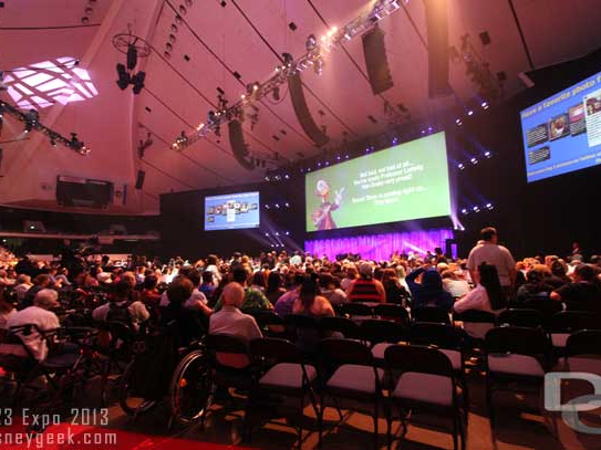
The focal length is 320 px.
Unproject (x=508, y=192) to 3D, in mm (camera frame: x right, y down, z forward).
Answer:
(5856, -903, 8928)

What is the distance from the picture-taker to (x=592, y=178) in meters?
6.68

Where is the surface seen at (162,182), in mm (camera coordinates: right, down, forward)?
(-8491, -2590, 19892)

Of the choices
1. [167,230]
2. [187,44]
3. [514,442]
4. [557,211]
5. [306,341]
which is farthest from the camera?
[167,230]

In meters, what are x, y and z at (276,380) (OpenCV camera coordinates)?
(-0.18, 1.20, 2.47)

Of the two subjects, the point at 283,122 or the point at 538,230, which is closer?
the point at 538,230

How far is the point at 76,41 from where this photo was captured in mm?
11514

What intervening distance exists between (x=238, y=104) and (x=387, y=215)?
6317mm

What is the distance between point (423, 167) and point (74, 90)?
14.1 m

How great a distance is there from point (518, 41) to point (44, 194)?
2183 cm

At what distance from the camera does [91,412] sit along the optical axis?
3029mm

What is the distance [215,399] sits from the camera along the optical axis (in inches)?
126

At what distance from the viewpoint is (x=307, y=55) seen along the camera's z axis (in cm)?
811

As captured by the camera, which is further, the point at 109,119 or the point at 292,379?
the point at 109,119

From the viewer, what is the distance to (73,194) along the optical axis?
18.3m

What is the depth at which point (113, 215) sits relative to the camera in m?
23.1

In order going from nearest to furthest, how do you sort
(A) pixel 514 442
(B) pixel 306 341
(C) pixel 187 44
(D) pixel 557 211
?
(A) pixel 514 442 < (B) pixel 306 341 < (D) pixel 557 211 < (C) pixel 187 44

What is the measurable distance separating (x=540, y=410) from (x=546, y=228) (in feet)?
23.0

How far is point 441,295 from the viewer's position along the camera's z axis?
13.4 ft

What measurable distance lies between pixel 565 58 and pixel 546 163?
3217 mm

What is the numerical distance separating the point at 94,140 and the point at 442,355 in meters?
18.8

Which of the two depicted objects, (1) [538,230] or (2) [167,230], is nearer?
(1) [538,230]

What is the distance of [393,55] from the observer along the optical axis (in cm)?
948
